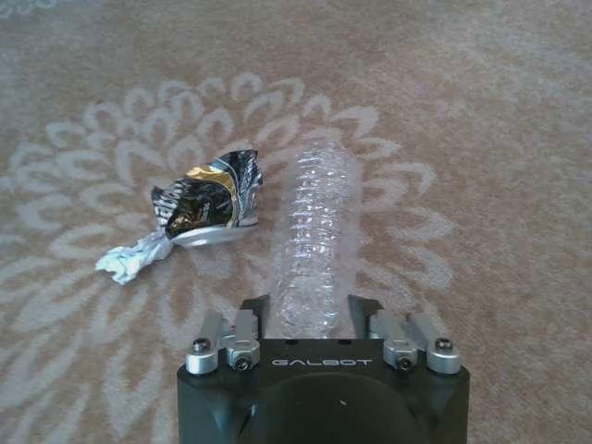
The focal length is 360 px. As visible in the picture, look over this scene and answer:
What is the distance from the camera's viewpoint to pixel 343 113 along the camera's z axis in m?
0.398

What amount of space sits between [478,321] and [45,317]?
0.319 metres

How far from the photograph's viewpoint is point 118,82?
1.461ft

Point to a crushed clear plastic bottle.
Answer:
(315, 240)

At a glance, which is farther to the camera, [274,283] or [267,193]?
[267,193]

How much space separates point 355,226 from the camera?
31.0 centimetres

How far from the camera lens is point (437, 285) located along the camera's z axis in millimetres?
275

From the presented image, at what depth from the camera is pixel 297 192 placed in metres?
0.329

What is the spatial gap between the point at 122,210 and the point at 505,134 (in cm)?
38.4

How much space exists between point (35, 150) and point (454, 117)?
17.58 inches

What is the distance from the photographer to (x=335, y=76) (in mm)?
437

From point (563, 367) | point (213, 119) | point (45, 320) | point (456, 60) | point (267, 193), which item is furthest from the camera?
point (456, 60)

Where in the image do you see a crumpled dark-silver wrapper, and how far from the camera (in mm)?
(208, 199), 284 mm

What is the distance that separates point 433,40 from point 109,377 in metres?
0.524

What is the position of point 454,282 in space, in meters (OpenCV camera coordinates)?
(0.125, 0.044, 0.276)

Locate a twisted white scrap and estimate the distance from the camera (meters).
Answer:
(129, 260), 0.279 meters

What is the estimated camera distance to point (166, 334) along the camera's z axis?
0.851ft

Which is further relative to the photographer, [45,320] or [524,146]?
[524,146]

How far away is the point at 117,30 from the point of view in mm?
520

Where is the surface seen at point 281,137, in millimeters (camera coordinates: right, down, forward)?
(-11, -91, 378)
